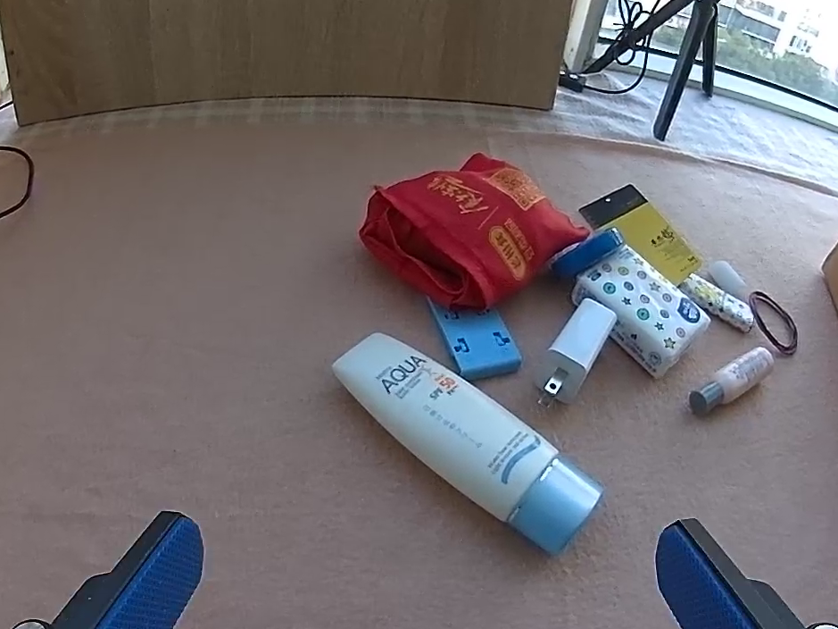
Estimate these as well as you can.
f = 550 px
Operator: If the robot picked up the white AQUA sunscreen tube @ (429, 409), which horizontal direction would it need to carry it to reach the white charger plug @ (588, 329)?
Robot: Right.
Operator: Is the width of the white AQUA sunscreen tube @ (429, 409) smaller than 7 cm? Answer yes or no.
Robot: Yes.
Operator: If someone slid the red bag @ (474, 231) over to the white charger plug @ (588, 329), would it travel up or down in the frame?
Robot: Down.
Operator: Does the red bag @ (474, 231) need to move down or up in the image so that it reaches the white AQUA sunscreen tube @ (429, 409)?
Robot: Down.
